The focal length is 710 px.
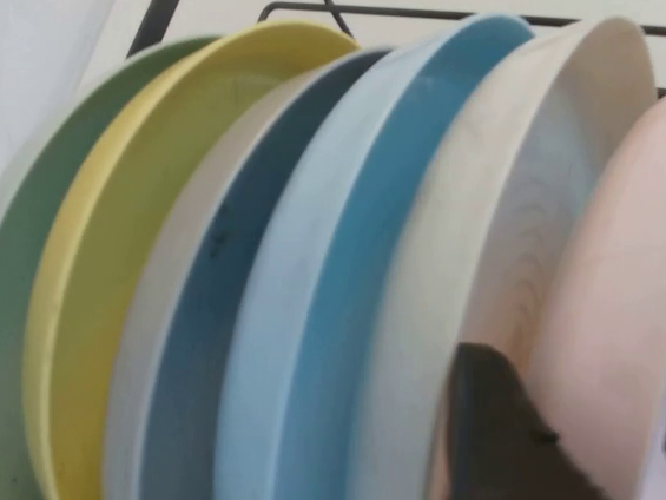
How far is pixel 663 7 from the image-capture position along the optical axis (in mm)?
319

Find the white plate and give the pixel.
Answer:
[532, 191]

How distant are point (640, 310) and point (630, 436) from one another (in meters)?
0.017

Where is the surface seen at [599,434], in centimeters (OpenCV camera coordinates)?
(3.6, 2.5, 9.8)

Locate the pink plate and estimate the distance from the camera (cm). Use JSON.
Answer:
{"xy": [626, 287], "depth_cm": 10.4}

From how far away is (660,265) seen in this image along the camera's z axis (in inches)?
4.02

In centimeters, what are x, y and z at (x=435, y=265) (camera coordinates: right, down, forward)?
(1.7, 0.3, 12.0)

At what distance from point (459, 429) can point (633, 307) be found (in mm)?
36

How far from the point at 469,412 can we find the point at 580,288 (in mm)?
33

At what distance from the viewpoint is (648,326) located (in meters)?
0.099

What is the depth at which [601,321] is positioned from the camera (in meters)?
0.103

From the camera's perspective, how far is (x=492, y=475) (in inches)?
2.75

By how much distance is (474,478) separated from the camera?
0.227ft

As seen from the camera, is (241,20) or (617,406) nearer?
(617,406)

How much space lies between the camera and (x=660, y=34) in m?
0.317

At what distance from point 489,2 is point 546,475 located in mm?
327

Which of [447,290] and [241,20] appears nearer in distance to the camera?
[447,290]

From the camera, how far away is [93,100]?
195 millimetres
